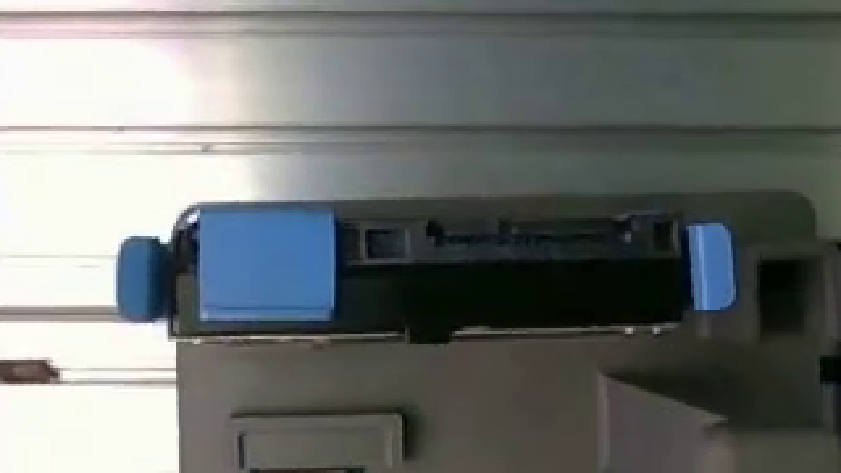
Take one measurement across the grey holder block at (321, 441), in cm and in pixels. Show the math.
Physical span ≈ 5.5 cm
Edge pixels: (235, 441), (403, 441)
Span in the image = 403 - 235 = 168 px
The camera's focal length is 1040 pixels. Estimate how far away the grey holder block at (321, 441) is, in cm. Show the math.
Distance = focal length × physical span / span in the image = 1040 × 5.5 / 168 = 34.0 cm
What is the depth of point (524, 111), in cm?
35.9
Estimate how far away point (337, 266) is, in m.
0.201
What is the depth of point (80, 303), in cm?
35.7
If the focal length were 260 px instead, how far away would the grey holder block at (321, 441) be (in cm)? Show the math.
Distance = focal length × physical span / span in the image = 260 × 5.5 / 168 = 8.5 cm
